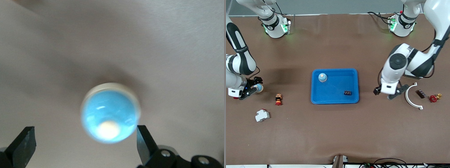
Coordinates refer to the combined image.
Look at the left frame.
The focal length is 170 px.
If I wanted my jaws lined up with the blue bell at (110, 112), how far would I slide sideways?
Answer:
right by 0.024 metres
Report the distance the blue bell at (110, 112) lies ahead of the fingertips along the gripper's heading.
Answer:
approximately 0.009 metres
